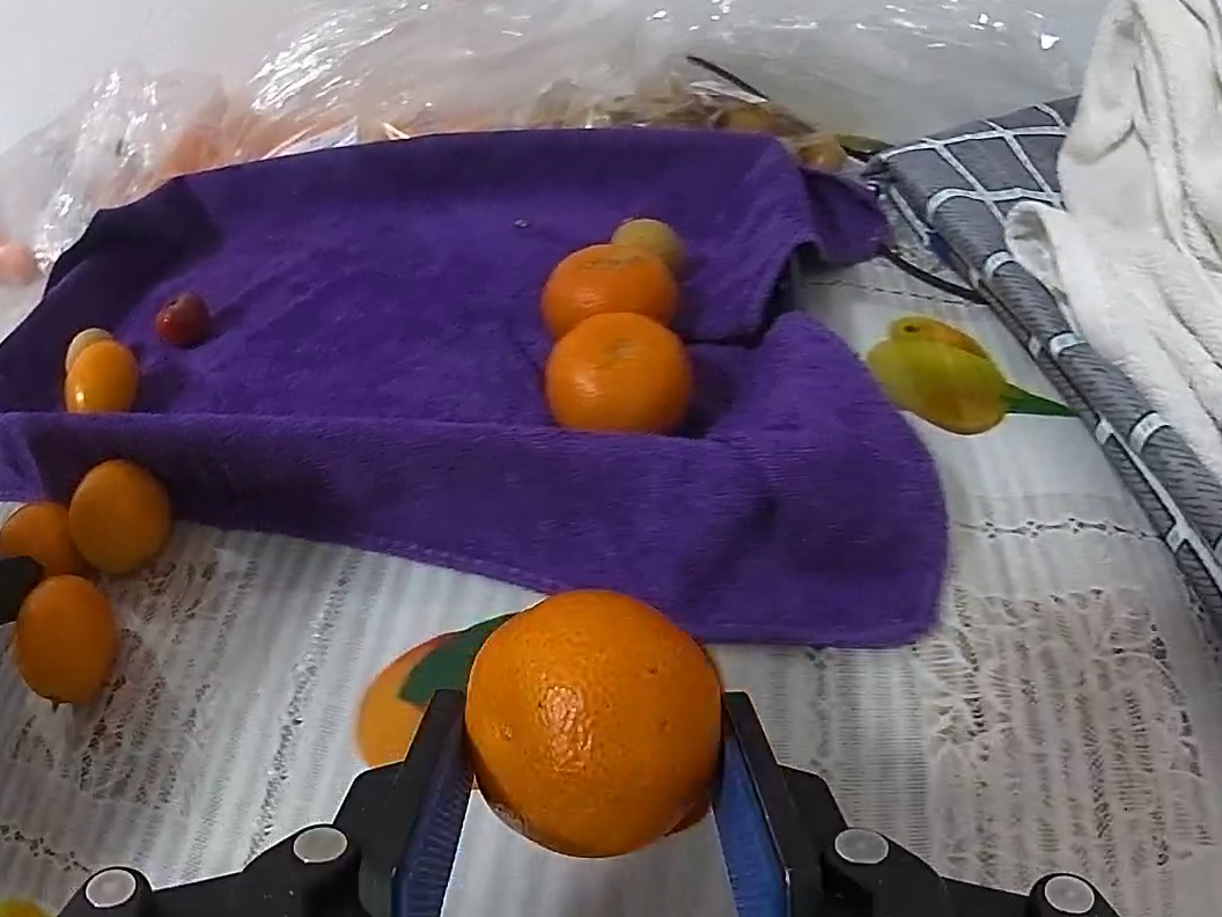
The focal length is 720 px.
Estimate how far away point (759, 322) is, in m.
0.209
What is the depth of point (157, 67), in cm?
37.6
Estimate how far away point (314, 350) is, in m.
0.245
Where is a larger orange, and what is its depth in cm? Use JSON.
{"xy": [591, 699], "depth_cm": 9.9}
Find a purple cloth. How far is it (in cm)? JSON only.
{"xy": [360, 396], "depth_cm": 22.4}
